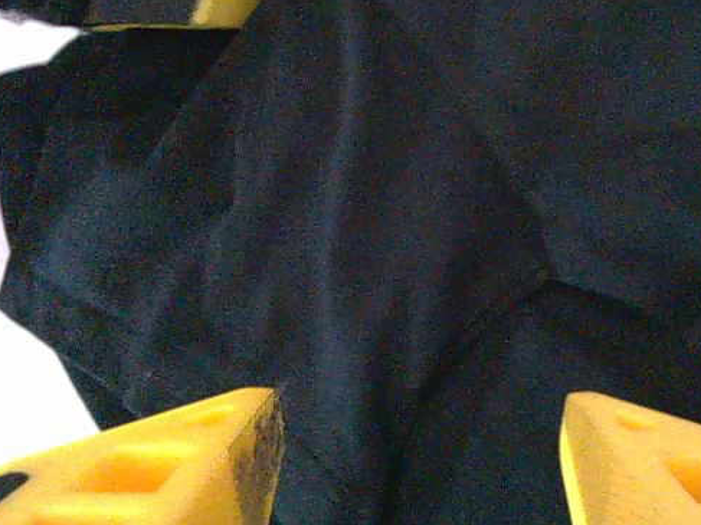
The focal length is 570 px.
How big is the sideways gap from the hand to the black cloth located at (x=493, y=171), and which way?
1.0 inches to the right.
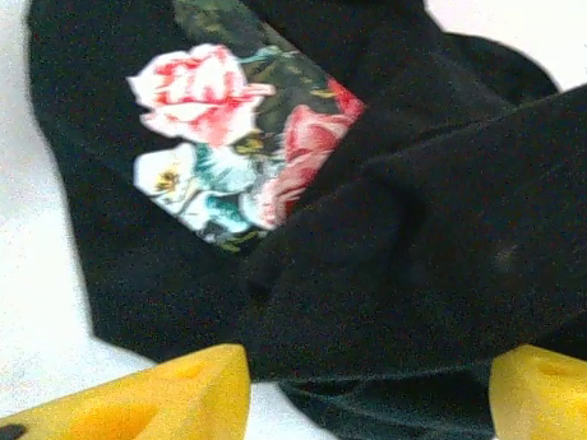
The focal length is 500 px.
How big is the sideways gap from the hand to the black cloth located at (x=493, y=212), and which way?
0.7 inches to the right.
